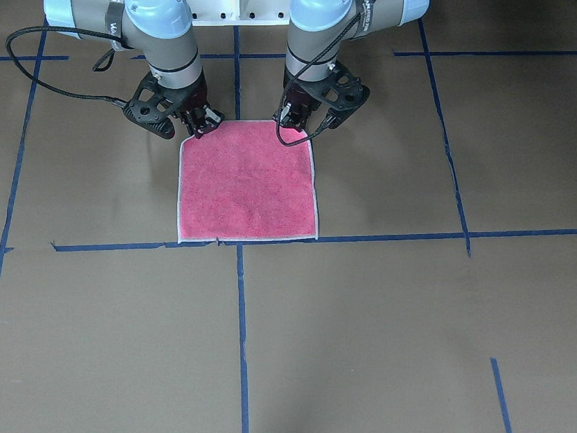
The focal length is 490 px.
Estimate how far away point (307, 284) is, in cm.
80.9
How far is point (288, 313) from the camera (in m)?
0.79
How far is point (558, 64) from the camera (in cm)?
102.4
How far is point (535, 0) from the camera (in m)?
1.09
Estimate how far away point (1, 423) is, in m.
0.70
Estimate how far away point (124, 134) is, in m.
0.91
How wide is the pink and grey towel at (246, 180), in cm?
24.9
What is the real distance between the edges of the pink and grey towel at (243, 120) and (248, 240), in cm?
23.6
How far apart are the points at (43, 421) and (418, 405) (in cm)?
55.5
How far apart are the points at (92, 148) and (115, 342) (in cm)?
35.0
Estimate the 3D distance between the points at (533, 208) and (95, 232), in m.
0.78
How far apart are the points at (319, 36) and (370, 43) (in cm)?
42.1
